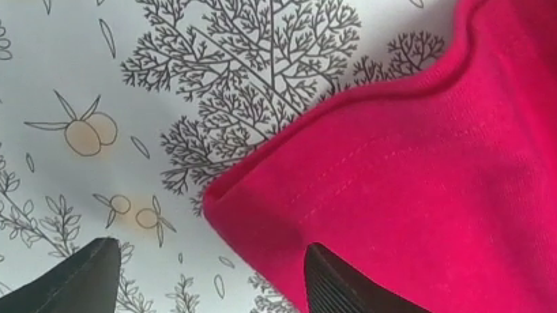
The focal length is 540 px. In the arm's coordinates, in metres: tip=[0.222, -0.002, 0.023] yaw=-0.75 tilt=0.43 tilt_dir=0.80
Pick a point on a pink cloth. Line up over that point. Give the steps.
Pink cloth: at (486, 184)
Spot straight below the gripper: (206, 230)
Offset right in the picture ≈ 0.076 m
Offset up in the picture ≈ 0.021 m
Picture right, in the arm's axes = (cos(yaw), sin(yaw)) = (cos(-0.75), sin(-0.75)) = (0.732, -0.682)
Picture up, in the arm's axes = (-sin(yaw), cos(yaw)) = (0.682, 0.732)
Move = offset right * picture right + offset up * picture up = 0.076 * (0.732, -0.682) + 0.021 * (0.682, 0.732) = (0.070, -0.036) m
Goal = tip + move = (0.222, -0.002) + (0.070, -0.036) = (0.292, -0.038) m
Length of the move = sqrt(0.070^2 + (-0.036)^2) = 0.079 m
Lined up before the move (within 0.02 m)? 0.079 >= 0.02, so no
